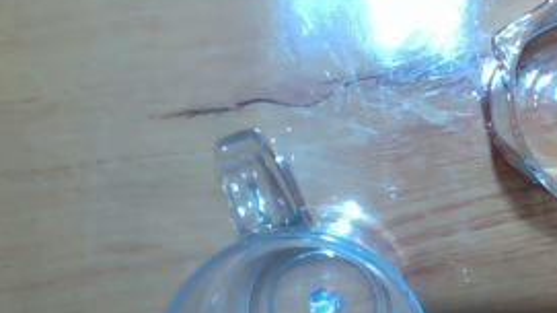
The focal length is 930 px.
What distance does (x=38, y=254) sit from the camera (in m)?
0.45

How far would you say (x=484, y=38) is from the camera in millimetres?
415

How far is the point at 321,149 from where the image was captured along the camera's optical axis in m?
0.43

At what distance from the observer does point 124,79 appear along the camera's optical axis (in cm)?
43.8

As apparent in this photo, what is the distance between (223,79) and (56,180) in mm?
89

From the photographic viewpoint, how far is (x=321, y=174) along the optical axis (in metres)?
0.43

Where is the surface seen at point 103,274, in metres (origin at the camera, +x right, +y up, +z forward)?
(-0.079, -0.054, 0.443)

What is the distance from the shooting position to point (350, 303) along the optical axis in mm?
415

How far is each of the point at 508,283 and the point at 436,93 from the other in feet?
0.30

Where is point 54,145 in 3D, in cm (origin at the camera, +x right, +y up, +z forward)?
(-10.1, 0.5, 44.4)

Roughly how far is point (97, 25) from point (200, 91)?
0.181 ft

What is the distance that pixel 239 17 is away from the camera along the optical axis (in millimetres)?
430

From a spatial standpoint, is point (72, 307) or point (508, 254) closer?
point (508, 254)

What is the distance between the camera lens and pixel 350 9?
16.64 inches

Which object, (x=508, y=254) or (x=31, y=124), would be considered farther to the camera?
(x=31, y=124)

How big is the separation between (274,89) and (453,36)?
0.280 feet

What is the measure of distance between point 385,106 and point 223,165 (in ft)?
0.26

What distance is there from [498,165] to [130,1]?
0.603ft

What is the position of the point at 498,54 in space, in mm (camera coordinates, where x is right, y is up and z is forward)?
(99, 46, 413)

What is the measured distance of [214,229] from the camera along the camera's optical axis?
0.43 meters
